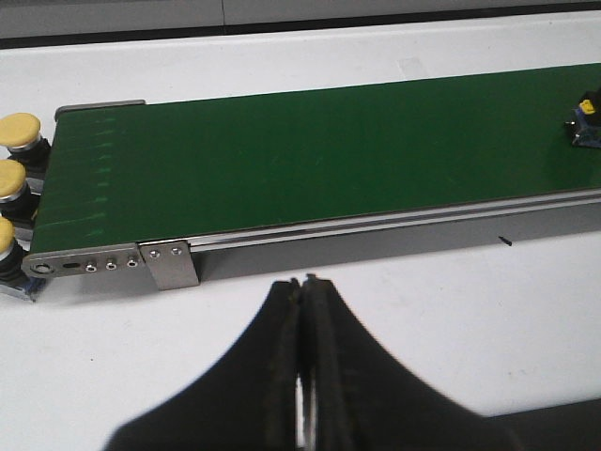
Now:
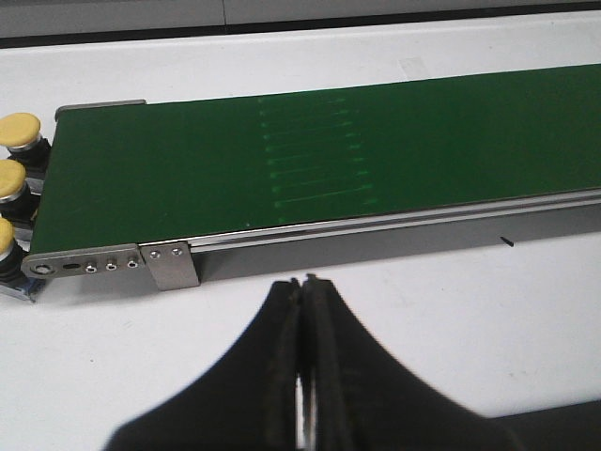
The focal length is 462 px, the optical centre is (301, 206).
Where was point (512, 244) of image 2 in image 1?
[510, 244]
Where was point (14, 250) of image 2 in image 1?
[14, 249]
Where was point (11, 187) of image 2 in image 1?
[11, 187]
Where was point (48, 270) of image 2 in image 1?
[48, 269]
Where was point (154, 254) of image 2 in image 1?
[154, 253]
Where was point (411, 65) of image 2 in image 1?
[410, 65]
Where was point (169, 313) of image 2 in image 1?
[169, 312]
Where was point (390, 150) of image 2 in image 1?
[388, 150]
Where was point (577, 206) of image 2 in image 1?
[576, 205]
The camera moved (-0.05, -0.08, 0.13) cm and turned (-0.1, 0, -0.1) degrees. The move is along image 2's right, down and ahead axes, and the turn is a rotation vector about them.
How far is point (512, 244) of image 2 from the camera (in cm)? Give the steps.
In image 1: (510, 244)
Lens distortion: small
Without the rotation = (510, 244) rotated by (0.1, 0, 0.1) degrees = (510, 244)
Disparity in x = 510 - 512 = -2 px, too small to triangulate
Depth: about 42.7 cm
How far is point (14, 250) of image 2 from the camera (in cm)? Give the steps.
In image 1: (14, 249)
Lens distortion: small
Without the rotation = (14, 249) rotated by (0.1, 0, 0.1) degrees = (14, 248)
Disparity in y = 248 - 250 = -2 px, too small to triangulate
Depth: about 34.4 cm
